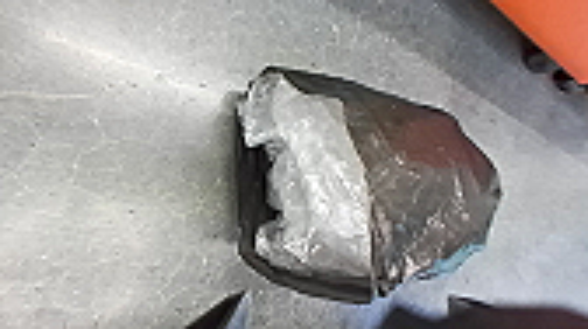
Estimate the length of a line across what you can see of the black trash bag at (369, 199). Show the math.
Physical span: about 30.9 cm
Endpoints: (240, 158), (483, 236)
Span in pixels = sqrt((483 - 240)^2 + (236 - 158)^2) = 255 px
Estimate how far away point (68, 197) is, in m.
0.371
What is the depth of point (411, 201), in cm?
28.2
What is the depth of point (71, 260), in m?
0.372
